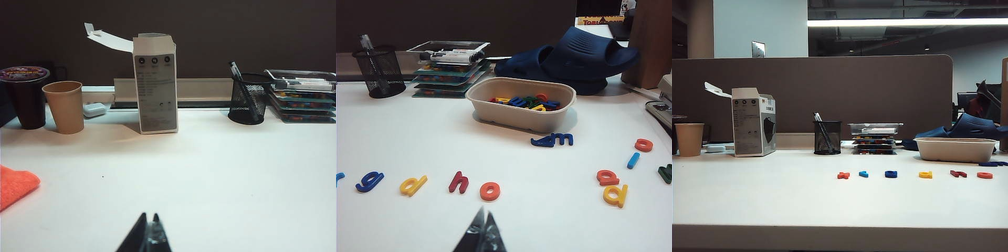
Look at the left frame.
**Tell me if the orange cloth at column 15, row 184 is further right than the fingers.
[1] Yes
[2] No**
[2]

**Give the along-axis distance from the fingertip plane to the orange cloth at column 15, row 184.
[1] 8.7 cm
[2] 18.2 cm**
[2]

